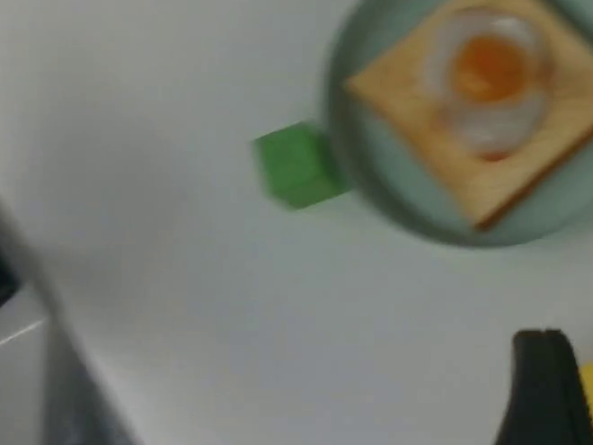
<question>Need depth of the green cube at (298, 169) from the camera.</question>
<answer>44.5 centimeters.</answer>
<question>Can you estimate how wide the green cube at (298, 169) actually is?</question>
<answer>3.8 centimeters.</answer>
